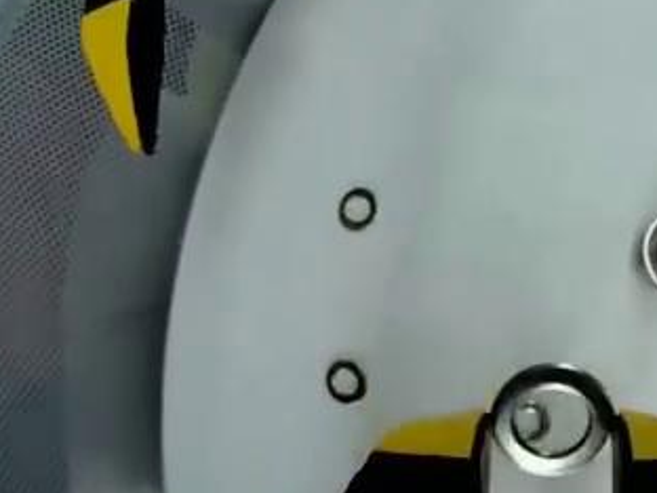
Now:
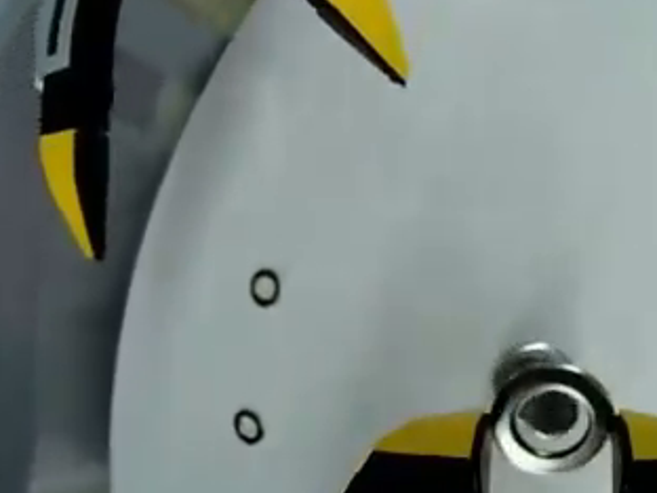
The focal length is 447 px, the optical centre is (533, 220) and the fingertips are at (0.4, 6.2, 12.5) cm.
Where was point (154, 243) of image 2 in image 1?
[207, 199]
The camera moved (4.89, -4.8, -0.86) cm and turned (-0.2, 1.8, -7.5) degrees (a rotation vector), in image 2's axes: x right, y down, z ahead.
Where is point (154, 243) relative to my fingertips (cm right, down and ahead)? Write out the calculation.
Same point in image 1: (207, 199)
Lens distortion: too large to triangulate
Depth ≈ 19.2 cm
Right of the camera ≈ -22.2 cm
Down from the camera ≈ 1.3 cm
From the fingertips = (right, down, depth) − fingertips = (-22.2, 1.3, 19.2) − (0.4, 6.2, 12.5) = (-22.6, -4.9, 6.7) cm
Between the fingers? no
